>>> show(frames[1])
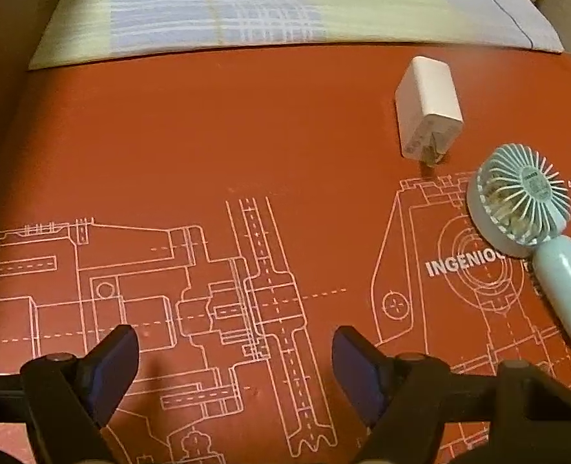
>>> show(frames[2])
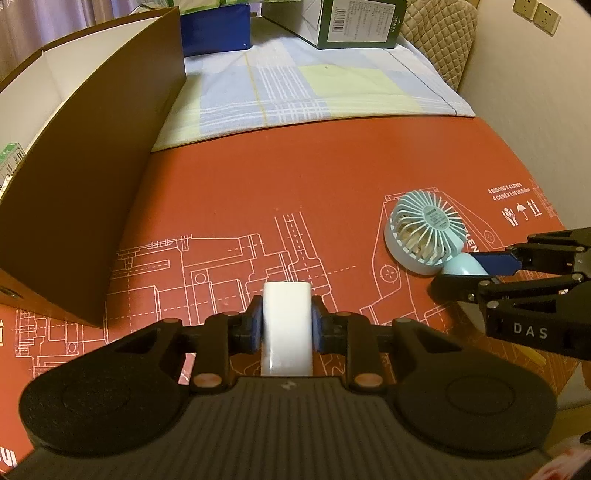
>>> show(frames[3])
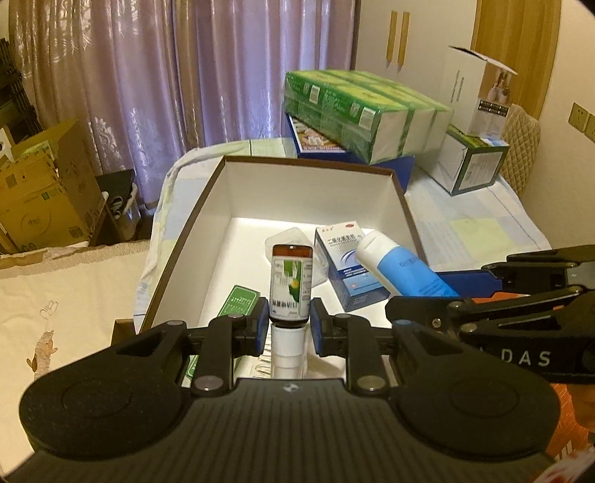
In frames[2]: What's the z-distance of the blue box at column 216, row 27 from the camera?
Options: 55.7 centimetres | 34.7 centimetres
34.7 centimetres
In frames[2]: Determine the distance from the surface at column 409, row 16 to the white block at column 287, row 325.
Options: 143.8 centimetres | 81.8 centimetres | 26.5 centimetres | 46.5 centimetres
81.8 centimetres
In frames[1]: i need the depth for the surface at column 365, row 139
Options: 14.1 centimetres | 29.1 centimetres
29.1 centimetres
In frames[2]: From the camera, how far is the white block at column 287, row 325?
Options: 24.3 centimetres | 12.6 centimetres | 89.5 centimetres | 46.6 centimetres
12.6 centimetres
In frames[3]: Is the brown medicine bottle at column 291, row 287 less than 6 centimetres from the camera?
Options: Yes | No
No
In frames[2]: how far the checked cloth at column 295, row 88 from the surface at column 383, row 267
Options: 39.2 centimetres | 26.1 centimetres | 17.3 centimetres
26.1 centimetres
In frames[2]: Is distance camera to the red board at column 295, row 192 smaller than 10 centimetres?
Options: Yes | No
No
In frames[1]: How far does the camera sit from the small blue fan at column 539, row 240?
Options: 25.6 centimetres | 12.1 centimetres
25.6 centimetres
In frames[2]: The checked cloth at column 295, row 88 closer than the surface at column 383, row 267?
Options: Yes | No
No
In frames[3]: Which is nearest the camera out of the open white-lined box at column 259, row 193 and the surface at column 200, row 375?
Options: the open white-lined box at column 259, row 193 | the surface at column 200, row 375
the surface at column 200, row 375
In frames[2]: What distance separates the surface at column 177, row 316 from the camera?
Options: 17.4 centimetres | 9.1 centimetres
17.4 centimetres
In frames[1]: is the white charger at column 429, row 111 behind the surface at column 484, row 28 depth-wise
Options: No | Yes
No
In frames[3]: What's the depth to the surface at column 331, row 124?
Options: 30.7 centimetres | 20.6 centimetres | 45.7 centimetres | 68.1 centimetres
45.7 centimetres
